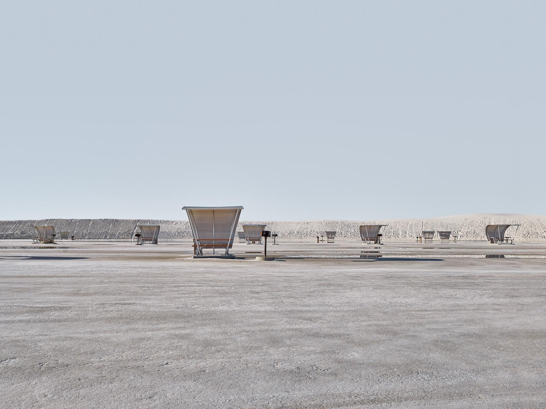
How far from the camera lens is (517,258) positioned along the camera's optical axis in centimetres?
2095

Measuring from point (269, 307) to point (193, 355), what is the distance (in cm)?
279

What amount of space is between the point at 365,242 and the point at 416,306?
45.6 m

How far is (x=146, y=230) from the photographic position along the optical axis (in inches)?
1927

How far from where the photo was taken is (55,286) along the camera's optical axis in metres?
9.88

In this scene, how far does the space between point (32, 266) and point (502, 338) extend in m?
14.9

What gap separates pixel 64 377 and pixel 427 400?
2952 millimetres

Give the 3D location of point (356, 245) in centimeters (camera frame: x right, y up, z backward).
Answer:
(756, -374, -4125)

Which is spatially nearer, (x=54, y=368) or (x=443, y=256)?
(x=54, y=368)

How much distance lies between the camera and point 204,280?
36.2 ft

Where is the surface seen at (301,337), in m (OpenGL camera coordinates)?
(0.33, -1.55, -5.30)

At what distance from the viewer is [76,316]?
650cm

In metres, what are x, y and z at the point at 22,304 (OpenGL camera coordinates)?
(-4.13, -1.65, -7.52)

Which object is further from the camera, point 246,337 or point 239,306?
point 239,306

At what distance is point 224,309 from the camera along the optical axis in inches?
277

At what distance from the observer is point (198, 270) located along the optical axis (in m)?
14.2

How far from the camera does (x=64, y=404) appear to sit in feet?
10.9

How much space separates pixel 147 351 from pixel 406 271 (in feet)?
35.2

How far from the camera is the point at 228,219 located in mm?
21578

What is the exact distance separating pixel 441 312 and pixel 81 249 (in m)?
28.6

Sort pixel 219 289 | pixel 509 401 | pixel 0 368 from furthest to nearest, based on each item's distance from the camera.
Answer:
pixel 219 289, pixel 0 368, pixel 509 401

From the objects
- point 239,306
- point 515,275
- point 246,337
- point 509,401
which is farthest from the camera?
point 515,275
